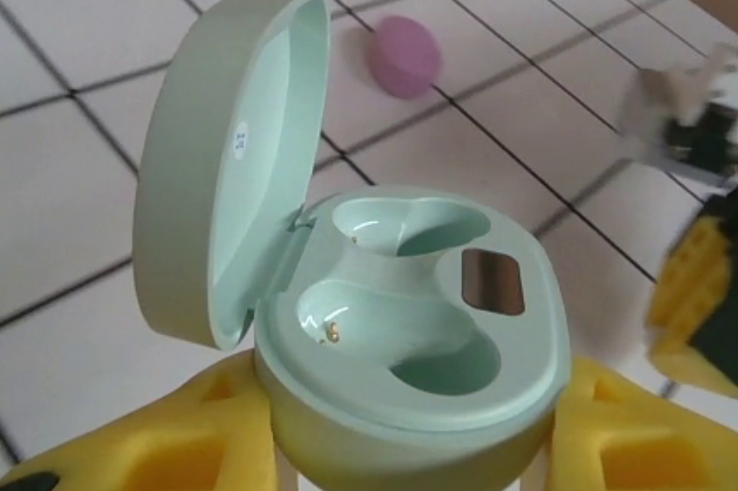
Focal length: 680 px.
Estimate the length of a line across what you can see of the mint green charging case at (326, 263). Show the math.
Real size ≈ 6.0 cm
Edge pixels: (166, 76), (512, 480)
Size in the image = √((512 - 166)² + (480 - 76)²) = 532 px
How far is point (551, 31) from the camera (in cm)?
54.9
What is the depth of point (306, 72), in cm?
11.4
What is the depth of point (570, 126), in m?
0.465
